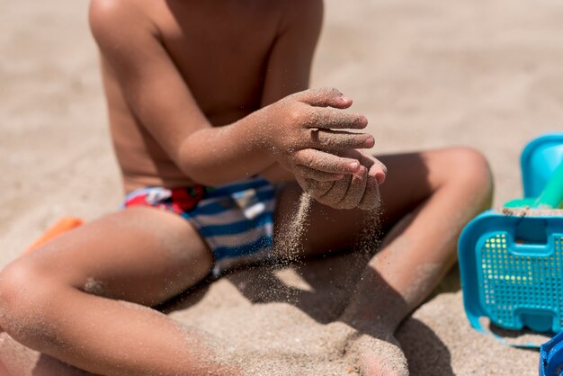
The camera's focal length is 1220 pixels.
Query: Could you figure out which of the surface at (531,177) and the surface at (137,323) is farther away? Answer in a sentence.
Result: The surface at (531,177) lies farther out.
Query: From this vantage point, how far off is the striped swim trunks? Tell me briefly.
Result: Close to 1.63 metres.
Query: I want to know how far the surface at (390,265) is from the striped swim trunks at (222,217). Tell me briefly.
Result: Roughly 0.24 metres in a straight line.
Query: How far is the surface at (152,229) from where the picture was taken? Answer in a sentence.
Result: It's 1.58 metres away.
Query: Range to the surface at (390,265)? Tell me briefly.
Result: Estimated at 1.56 metres.
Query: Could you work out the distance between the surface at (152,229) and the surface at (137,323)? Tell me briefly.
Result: 0.17 metres
